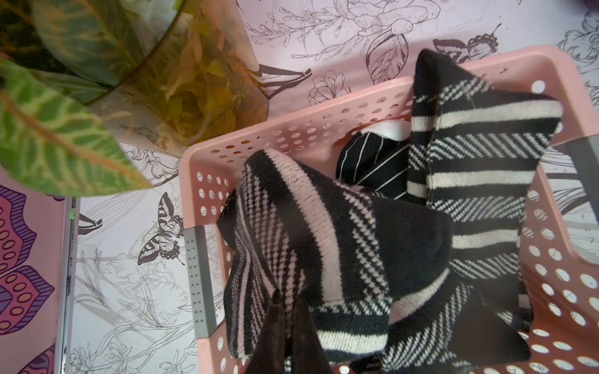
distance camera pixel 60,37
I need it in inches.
2.9
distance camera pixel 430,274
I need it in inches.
3.6
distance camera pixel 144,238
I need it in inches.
10.6
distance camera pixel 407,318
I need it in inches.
5.8
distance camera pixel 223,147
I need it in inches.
7.3
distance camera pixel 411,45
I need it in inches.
9.5
